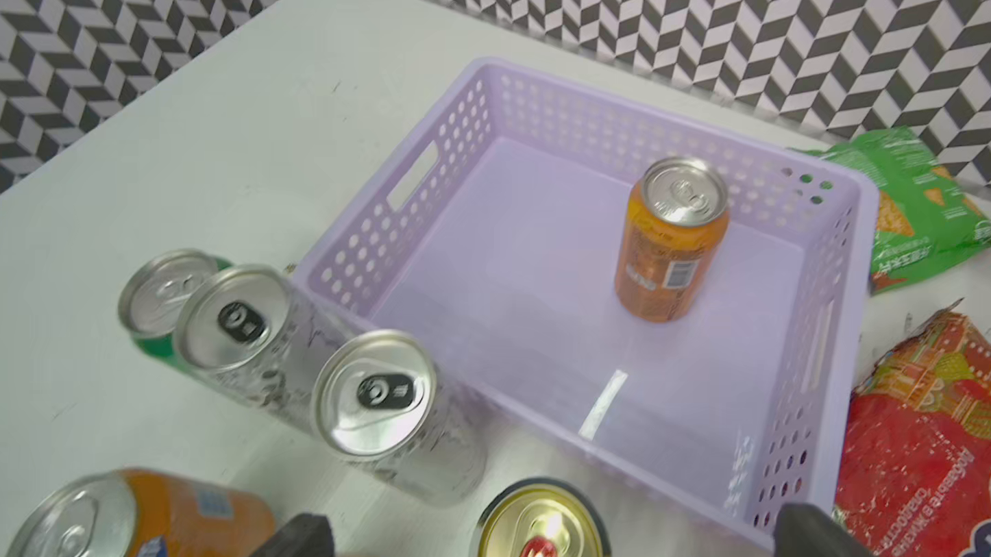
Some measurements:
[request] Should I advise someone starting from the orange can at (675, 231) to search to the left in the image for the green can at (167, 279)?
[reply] yes
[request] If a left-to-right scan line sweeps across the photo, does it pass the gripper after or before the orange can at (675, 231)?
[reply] before
